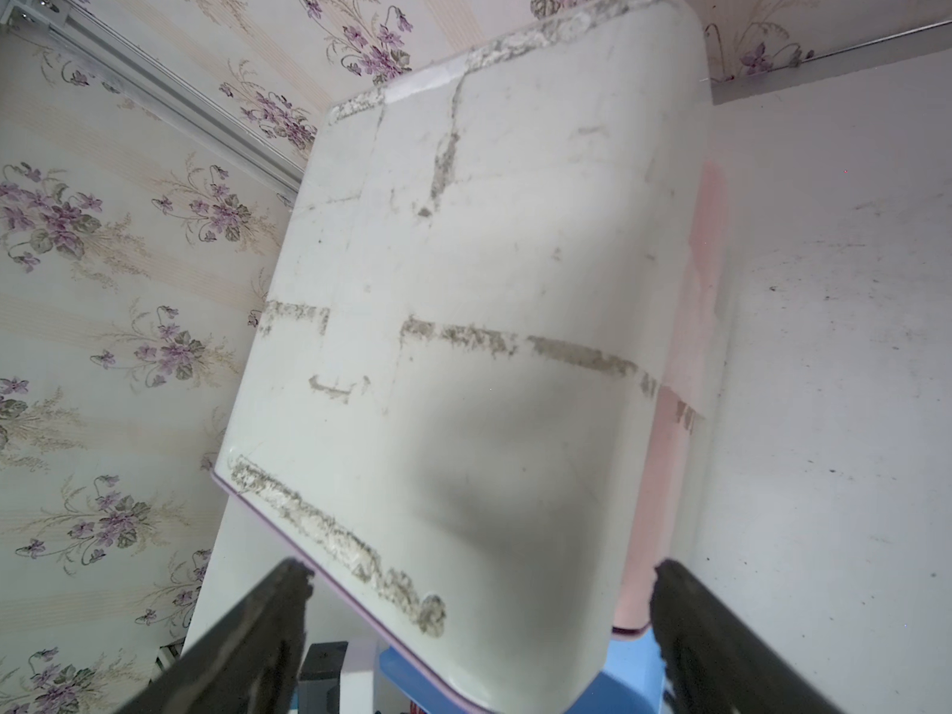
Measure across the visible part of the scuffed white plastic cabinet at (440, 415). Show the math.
Physical size ~ 18.8 cm
Endpoints: (393, 642), (521, 30)
Apparent size = sqrt((521 - 393)**2 + (642 - 30)**2) = 625 px
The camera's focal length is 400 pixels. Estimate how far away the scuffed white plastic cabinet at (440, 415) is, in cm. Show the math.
Distance = focal length * physical size / apparent size = 400 * 18.8 / 625 = 12.0 cm
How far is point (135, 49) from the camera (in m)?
0.506
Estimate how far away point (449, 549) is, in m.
0.110
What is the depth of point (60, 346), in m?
0.509
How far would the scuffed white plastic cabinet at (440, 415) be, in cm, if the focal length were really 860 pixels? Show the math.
Distance = focal length * physical size / apparent size = 860 * 18.8 / 625 = 25.9 cm
